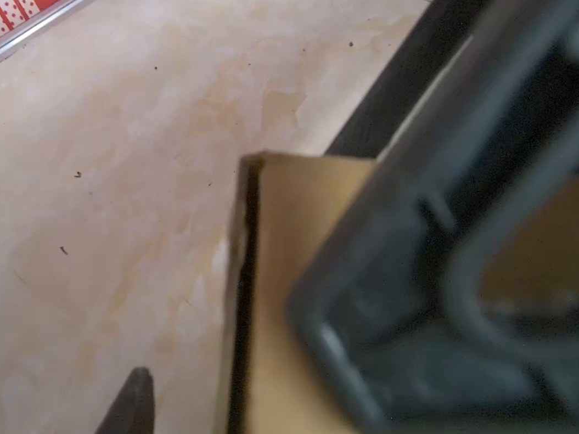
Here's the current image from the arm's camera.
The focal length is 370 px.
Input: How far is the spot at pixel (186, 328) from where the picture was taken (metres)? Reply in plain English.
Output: The distance between the lens and the spot at pixel (186, 328) is 0.186 metres.
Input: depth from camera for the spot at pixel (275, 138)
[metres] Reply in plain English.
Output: From where the picture was taken, the spot at pixel (275, 138) is about 0.245 metres away.
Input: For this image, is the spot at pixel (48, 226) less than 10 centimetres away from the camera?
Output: No.
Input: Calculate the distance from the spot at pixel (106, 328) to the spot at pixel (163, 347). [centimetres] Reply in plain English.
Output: From the spot at pixel (106, 328) to the spot at pixel (163, 347) it is 3.1 centimetres.
